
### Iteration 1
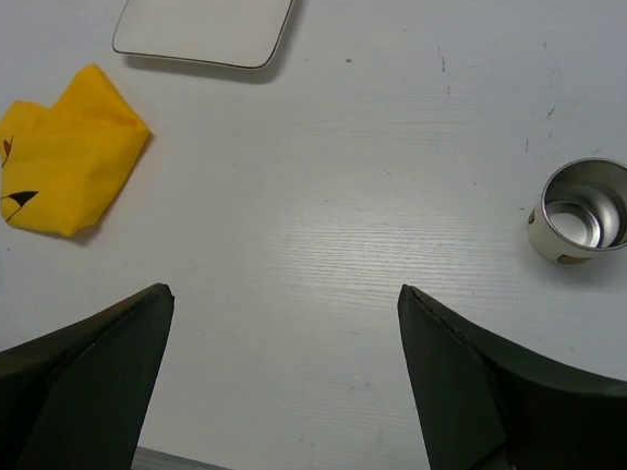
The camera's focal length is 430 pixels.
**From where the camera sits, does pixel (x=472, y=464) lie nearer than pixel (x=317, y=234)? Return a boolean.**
true


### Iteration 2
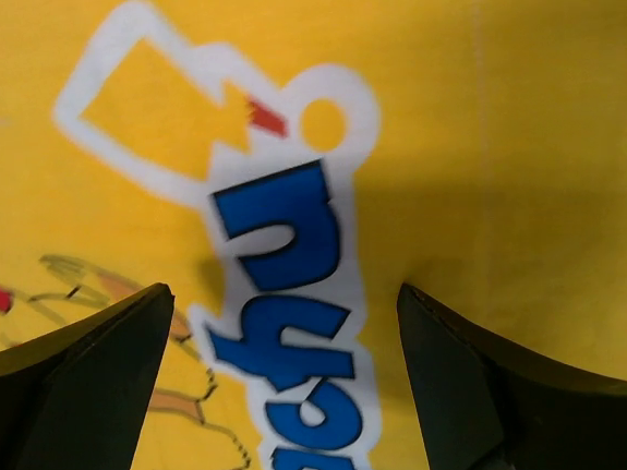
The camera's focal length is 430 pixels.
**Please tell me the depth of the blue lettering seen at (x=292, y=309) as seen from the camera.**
~16.4 cm


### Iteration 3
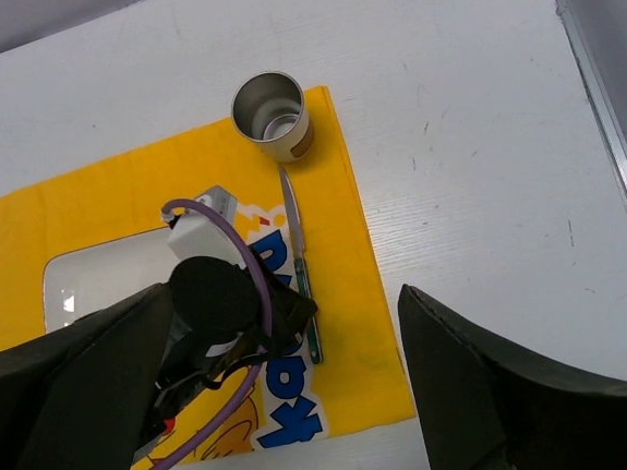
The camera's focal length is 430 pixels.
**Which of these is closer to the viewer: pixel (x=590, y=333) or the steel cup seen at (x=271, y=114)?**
pixel (x=590, y=333)

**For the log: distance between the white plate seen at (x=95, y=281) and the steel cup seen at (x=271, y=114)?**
~30.7 cm

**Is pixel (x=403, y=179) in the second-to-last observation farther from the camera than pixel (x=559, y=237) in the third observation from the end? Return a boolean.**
false

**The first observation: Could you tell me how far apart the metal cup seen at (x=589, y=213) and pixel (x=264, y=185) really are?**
~33.7 cm

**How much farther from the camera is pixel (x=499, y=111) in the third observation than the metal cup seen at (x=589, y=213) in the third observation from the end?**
6.2 cm

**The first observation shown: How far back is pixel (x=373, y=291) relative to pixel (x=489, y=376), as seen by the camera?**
~36.4 cm

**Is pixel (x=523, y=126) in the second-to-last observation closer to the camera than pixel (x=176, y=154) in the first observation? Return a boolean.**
true

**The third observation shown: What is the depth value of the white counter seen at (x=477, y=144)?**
~46.8 cm

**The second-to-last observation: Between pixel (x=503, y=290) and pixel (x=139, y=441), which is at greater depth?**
pixel (x=139, y=441)

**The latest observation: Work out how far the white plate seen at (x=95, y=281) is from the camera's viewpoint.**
~53.7 cm

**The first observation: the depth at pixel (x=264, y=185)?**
~50.7 cm

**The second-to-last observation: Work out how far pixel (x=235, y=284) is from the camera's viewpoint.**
~16.7 cm

